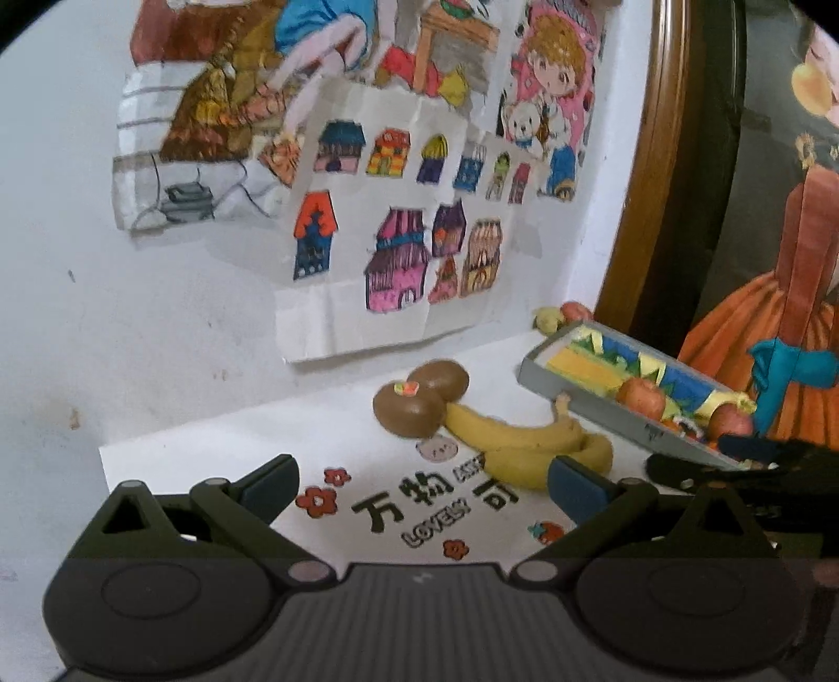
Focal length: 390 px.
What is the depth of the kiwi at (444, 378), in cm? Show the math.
Real span ≈ 5.2 cm
Edges: (422, 365), (466, 391)
Span in pixels = √((466 − 422)² + (391 − 365)²) = 51 px
Depth = focal length × real span / span in pixels = 390 × 5.2 / 51 = 39.8 cm
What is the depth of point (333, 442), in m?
0.330
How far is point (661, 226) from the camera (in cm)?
57.7
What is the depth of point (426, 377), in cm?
38.7
